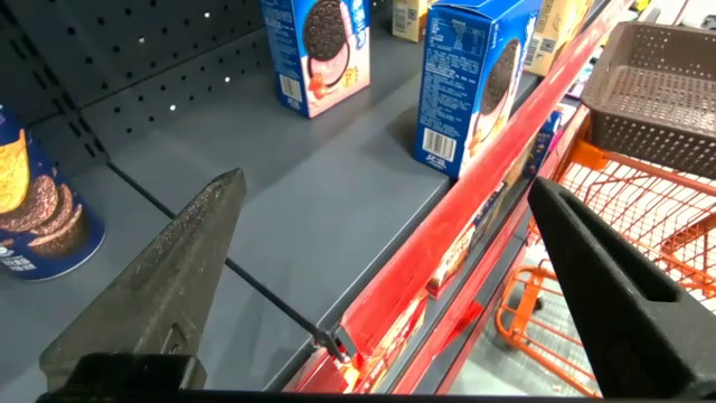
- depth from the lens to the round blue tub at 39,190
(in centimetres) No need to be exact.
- 22 cm.
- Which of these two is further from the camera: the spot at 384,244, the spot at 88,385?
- The spot at 384,244.
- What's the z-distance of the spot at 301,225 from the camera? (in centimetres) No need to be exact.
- 28 cm.
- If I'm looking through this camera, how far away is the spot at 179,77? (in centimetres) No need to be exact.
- 37 cm.
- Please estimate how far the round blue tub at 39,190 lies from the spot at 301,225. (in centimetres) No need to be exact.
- 16 cm.
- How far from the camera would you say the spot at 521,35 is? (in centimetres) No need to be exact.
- 28 cm.
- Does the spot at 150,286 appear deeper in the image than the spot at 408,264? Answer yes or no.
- No.
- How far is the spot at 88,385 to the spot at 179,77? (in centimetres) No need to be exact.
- 37 cm.
